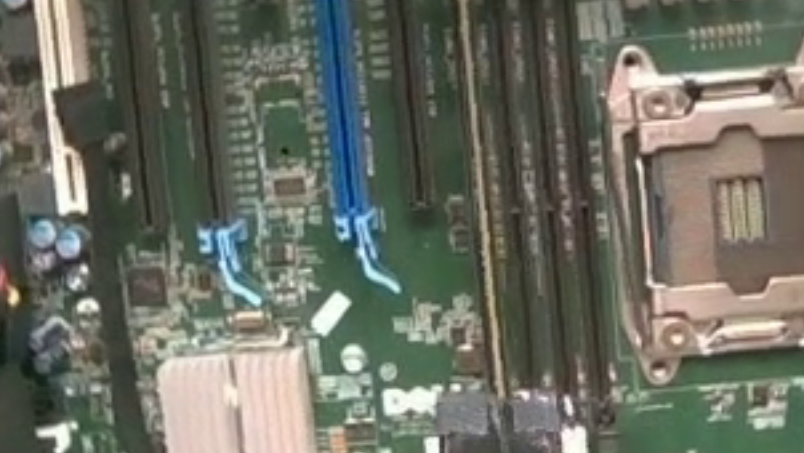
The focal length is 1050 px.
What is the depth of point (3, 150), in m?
0.317
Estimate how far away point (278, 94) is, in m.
0.318
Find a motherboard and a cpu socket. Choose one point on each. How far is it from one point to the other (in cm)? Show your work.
Motherboard: at (597, 86), depth ≈ 31.5 cm
Cpu socket: at (738, 166), depth ≈ 31.2 cm
Difference in the image plane ≈ 4.8 cm
Depth difference = 31.5 − 31.2 = 0.3 cm
Total distance = √(difference in the image plane² + depth difference²) = √(4.8² + 0.3²) = 4.8 cm
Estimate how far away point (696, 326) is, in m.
0.314
